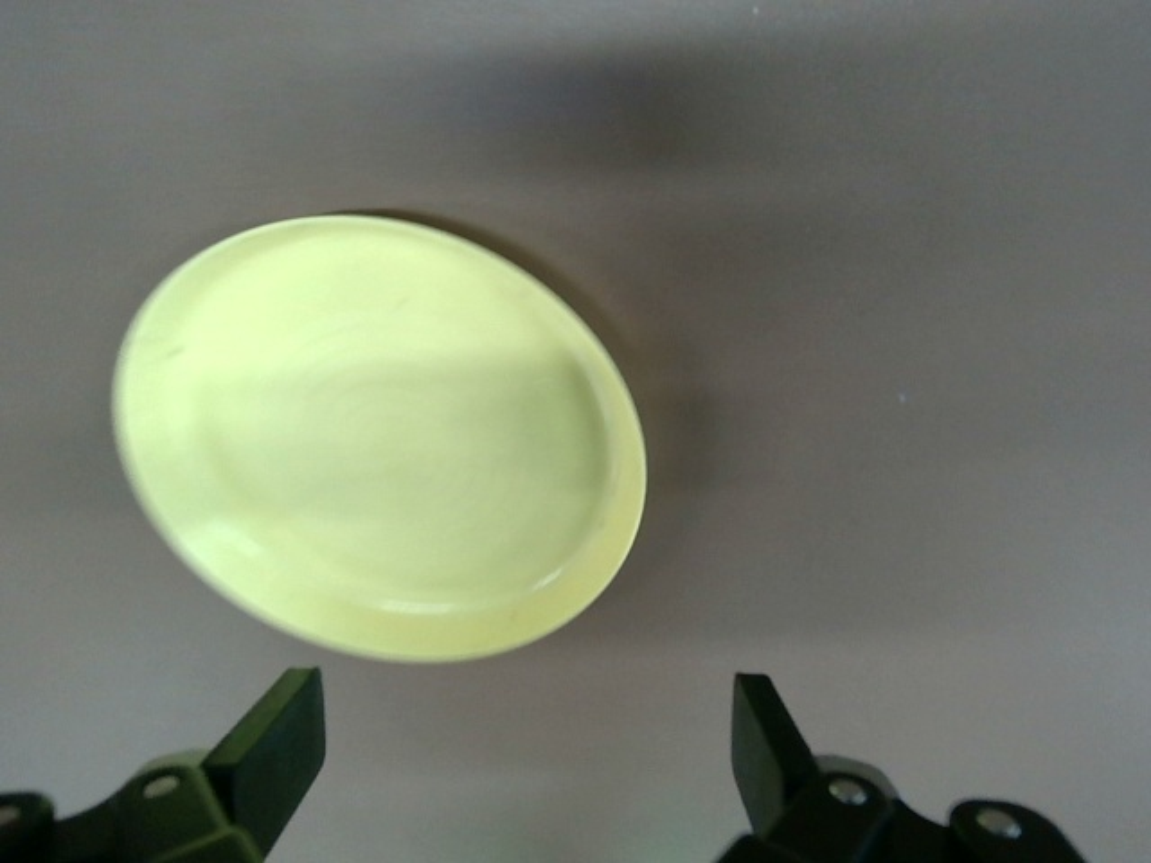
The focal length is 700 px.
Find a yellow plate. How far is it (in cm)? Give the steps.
Pixel: (378, 435)
Edge pixels: (121, 350), (637, 523)
Size in the image = √((637 − 121)² + (523 − 350)²) = 544 px
Actual size ≈ 19.2 cm
Depth = focal length × actual size ÷ size in the image = 700 × 19.2 ÷ 544 = 24.7 cm
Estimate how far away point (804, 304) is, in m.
0.229
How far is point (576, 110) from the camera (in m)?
0.202
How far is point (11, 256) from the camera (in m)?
0.232
